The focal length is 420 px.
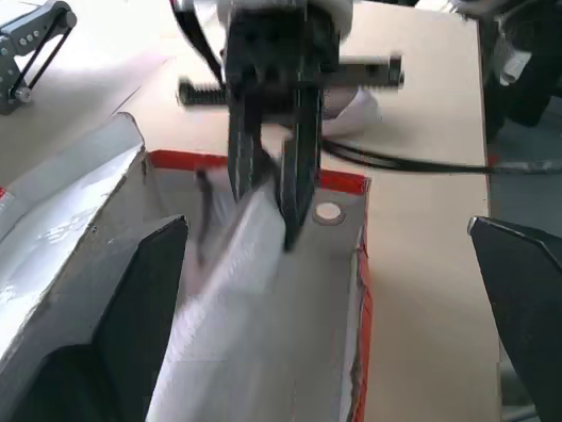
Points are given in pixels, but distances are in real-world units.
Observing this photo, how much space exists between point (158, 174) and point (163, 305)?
0.191 metres

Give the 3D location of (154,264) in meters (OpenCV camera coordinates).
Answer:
(-0.024, 0.010, 0.081)

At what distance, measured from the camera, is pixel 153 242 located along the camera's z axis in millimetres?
81

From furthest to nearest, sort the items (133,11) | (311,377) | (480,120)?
1. (133,11)
2. (480,120)
3. (311,377)

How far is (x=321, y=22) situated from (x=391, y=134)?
229 mm

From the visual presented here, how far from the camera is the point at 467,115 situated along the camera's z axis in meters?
0.416

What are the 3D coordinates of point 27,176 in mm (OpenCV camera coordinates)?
(-145, -20, 245)

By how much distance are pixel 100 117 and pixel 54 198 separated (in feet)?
0.597

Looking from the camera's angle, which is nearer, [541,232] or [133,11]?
[541,232]

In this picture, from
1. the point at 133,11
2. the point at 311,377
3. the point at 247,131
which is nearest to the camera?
the point at 247,131

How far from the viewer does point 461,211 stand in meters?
0.323

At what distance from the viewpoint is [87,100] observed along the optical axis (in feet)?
1.397

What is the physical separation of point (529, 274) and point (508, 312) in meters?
0.011

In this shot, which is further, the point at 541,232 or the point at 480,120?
the point at 480,120

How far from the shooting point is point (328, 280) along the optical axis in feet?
0.920

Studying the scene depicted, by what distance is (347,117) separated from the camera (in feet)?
1.252

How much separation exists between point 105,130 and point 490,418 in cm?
27.1

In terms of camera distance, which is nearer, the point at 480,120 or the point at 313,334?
the point at 313,334

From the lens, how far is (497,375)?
23.6cm

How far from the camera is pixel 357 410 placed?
15.6 centimetres

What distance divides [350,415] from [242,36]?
15.3 centimetres

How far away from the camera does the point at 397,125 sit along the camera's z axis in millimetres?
403

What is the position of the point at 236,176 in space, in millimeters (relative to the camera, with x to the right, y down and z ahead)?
(-21, -16, 198)
